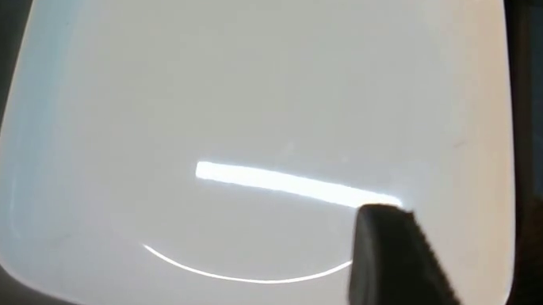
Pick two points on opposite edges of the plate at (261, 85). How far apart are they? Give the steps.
True size ≈ 24.7 cm
Edge pixels: (10, 90), (511, 128)
Size in pixels = √((511 − 10)² + (128 − 90)²) = 502 px
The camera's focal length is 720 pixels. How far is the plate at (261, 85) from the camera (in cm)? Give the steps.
Distance from the camera = focal length × true size / size in pixels = 720 × 24.7 / 502 = 35.4 cm
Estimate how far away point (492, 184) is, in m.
0.341
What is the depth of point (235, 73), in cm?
37.5
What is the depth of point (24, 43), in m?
0.370
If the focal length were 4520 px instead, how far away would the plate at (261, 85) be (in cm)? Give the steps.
Distance from the camera = focal length × true size / size in pixels = 4520 × 24.7 / 502 = 222.4 cm
